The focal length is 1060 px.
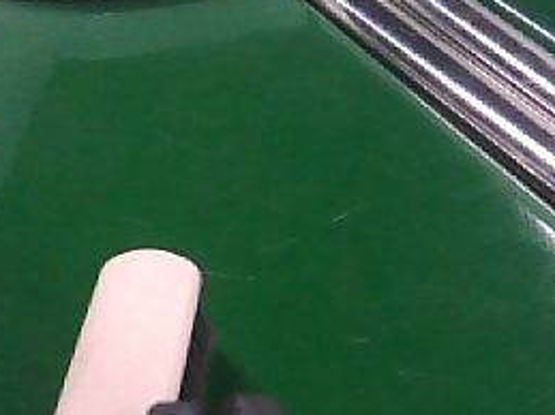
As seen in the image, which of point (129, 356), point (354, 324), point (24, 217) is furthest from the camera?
point (24, 217)

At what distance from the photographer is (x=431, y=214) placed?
485mm

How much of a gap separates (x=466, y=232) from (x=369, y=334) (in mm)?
77

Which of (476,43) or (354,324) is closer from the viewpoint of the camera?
(354,324)

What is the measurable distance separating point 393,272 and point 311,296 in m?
0.038

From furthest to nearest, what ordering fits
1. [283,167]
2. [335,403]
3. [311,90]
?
1. [311,90]
2. [283,167]
3. [335,403]

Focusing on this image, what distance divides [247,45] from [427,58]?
0.319 feet

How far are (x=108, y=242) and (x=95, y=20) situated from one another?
165 mm

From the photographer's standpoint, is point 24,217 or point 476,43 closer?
point 24,217

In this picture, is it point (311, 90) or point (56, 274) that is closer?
point (56, 274)

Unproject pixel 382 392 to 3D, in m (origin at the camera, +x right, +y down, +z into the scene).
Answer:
(0.040, 0.072, 0.413)

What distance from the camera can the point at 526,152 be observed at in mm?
527

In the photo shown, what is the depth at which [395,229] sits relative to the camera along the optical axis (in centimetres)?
47.7

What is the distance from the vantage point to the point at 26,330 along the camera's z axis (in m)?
0.420

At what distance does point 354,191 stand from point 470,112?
9.2 cm

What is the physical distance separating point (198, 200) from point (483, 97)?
16.9 centimetres

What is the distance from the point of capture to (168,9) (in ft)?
1.913

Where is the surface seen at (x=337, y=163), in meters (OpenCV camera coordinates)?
(0.028, -0.021, 0.505)

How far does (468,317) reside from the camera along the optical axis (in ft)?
1.455

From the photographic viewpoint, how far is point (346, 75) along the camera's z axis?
1.823 feet

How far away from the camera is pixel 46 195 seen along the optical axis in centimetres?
47.5

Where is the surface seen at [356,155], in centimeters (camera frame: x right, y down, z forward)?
(3.8, -2.5, 51.1)

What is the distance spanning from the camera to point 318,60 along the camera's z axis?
0.562 m
